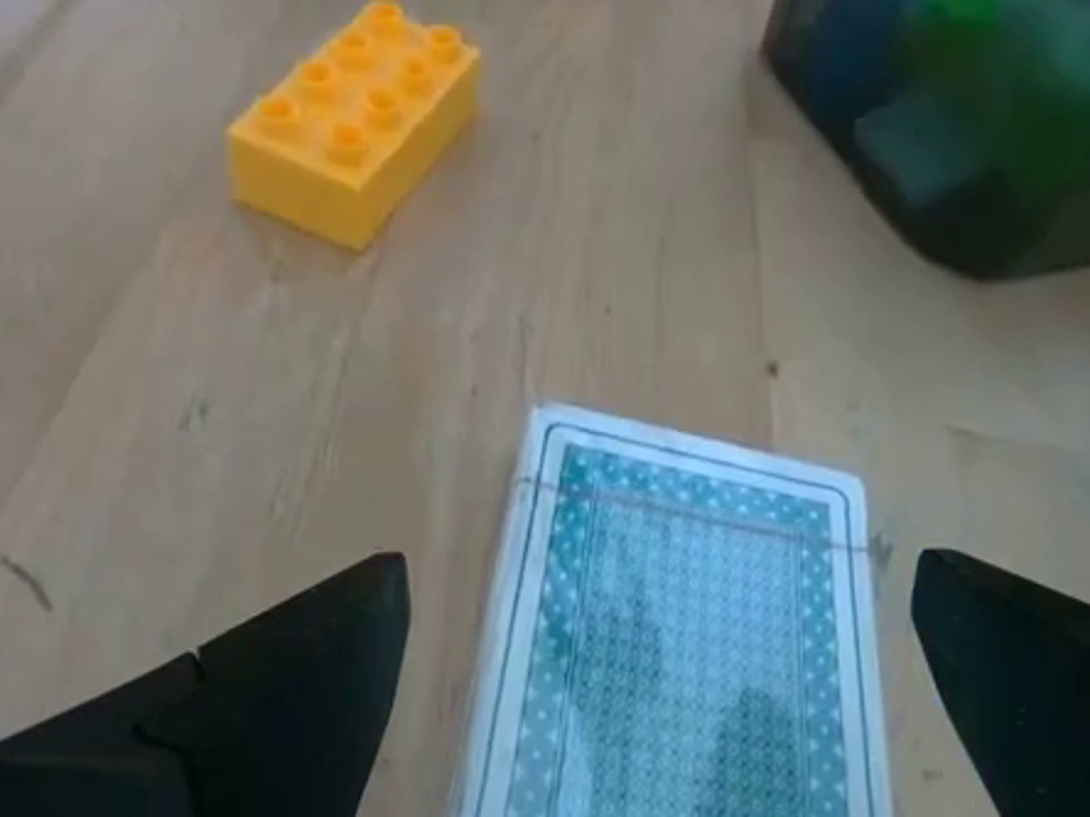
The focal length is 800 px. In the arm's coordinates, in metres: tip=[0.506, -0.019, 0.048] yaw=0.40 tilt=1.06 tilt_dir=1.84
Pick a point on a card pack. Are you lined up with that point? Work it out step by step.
Card pack: pixel (691, 651)
Where the gripper would land, going straight down: (599, 684)
Gap right in the image ≈ 0.017 m
Gap up in the image ≈ 0.008 m
Image right, in the arm's axes = (cos(yaw), sin(yaw)) = (cos(0.40), sin(0.40)) = (0.921, 0.389)
Image up, in the arm's axes = (-sin(yaw), cos(yaw)) = (-0.389, 0.921)
Move = gap right × image right + gap up × image up = 0.017 × (0.921, 0.389) + 0.008 × (-0.389, 0.921) = (0.013, 0.014) m
Target = tip + move = (0.506, -0.019) + (0.013, 0.014) = (0.519, -0.005) m
Distance to move = √(0.013² + 0.014²) = 0.019 m
Lined up (within 0.02 m)? 0.019 < 0.02, so yes
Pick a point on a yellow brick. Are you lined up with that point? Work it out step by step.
Yellow brick: pixel (357, 121)
Where the gripper would land, going straight down: (599, 684)
Gap right in the image ≈ -0.061 m
Gap up in the image ≈ 0.114 m
Image right, in the arm's axes = (cos(yaw), sin(yaw)) = (cos(0.40), sin(0.40)) = (0.921, 0.389)
Image up, in the arm's axes = (-sin(yaw), cos(yaw)) = (-0.389, 0.921)
Move = gap right × image right + gap up × image up = -0.061 × (0.921, 0.389) + 0.114 × (-0.389, 0.921) = (-0.101, 0.081) m
Target = tip + move = (0.506, -0.019) + (-0.101, 0.081) = (0.405, 0.062) m
Distance to move = √((-0.101)² + 0.081²) = 0.129 m
Lined up (within 0.02 m)? 0.129 ≥ 0.02, so no
